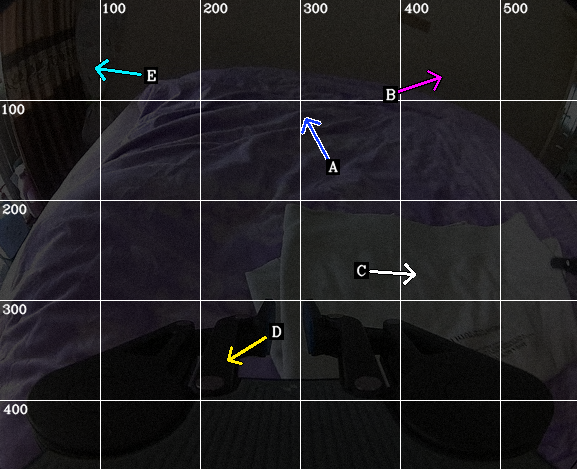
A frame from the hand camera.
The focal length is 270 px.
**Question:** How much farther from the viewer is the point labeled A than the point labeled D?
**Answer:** roughly 49.7 centimeters

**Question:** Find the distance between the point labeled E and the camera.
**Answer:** roughly 104.4 centimeters

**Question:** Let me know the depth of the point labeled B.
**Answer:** roughly 144.7 centimeters

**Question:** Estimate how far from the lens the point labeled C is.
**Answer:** roughly 33.6 centimeters

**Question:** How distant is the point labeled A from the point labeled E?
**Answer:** roughly 150.4 centimeters

